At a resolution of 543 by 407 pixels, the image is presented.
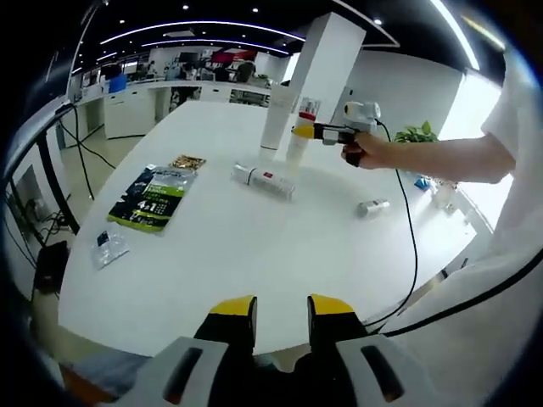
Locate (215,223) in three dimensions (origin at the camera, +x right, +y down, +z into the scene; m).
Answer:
(-0.090, 0.012, 0.241)

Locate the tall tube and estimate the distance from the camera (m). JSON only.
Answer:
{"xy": [278, 114], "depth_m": 0.355}

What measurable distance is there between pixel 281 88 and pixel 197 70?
4.470 metres

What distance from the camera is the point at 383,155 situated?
1.036 ft

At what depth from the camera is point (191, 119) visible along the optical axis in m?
0.548

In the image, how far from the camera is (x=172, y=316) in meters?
0.135

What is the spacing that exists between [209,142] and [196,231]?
12.36 inches

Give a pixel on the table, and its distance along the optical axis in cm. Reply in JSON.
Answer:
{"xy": [254, 271], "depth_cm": 20.6}

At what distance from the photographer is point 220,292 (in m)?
0.173

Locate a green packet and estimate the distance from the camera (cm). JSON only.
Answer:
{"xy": [153, 197], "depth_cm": 23.6}

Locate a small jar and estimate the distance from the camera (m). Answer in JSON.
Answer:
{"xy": [372, 206], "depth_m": 0.347}

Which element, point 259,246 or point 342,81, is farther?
point 342,81

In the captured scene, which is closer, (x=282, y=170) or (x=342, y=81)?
(x=282, y=170)

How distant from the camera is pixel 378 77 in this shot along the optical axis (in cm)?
213.4

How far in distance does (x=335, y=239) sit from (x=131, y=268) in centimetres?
30.1

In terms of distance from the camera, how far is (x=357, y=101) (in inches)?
106.24

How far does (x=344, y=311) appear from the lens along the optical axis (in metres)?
0.082

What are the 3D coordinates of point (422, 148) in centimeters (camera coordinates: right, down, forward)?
(27.7, -12.8, 24.9)

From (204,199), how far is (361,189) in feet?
1.307

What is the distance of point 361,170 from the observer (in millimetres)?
592
